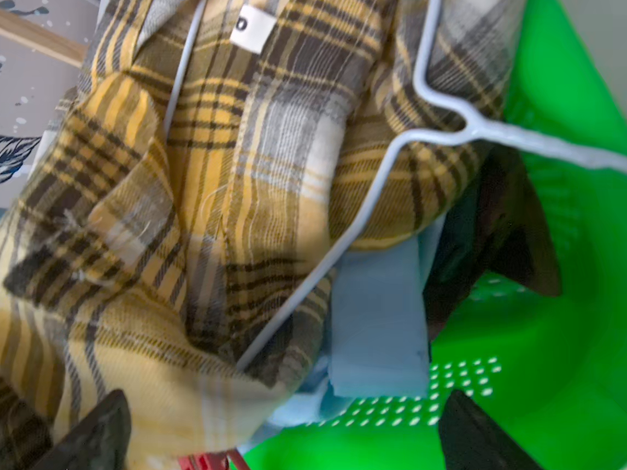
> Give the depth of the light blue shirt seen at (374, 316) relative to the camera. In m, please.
Estimated at 0.150 m.
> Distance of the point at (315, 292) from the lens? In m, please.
It's 0.144 m away.
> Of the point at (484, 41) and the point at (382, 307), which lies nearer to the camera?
The point at (484, 41) is nearer the lens.
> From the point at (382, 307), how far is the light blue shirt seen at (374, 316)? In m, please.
Estimated: 0.004 m.
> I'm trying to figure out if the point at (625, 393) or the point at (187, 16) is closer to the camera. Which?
The point at (625, 393) is in front.
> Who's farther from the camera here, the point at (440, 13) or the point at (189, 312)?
The point at (189, 312), I'd say.
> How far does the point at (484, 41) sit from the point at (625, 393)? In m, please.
The distance is about 0.103 m.
